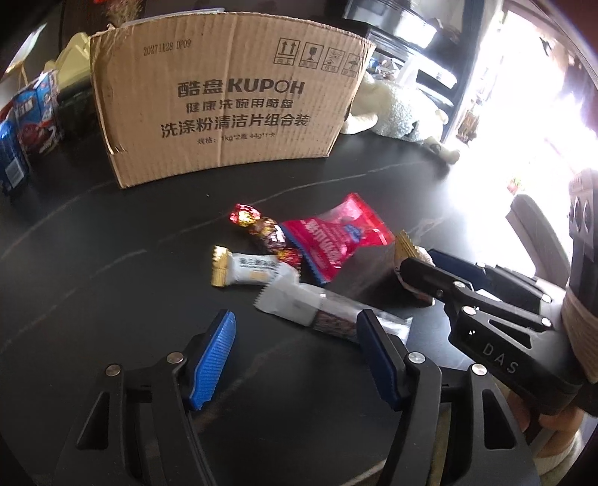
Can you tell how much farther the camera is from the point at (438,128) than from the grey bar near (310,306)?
Roughly 233 mm.

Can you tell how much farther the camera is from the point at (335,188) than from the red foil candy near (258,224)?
Roughly 71 mm.

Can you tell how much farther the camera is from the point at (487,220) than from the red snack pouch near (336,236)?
Roughly 160 mm.

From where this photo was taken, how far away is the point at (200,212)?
Roughly 178 mm.

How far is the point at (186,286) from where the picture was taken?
Roughly 143 mm.

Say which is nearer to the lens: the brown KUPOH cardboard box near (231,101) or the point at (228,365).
The point at (228,365).

